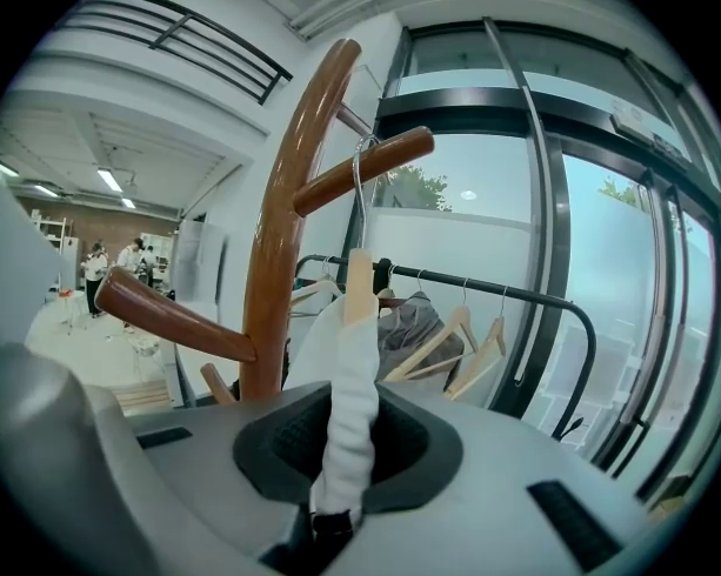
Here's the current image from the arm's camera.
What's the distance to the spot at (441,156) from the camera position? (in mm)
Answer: 859 millimetres
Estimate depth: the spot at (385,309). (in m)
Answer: 0.500 metres
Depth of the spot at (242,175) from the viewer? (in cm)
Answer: 135.8 centimetres
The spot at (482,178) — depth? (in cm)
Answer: 74.7 centimetres
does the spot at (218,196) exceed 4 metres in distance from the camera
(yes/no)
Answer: no
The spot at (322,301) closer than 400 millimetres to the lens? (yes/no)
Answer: no
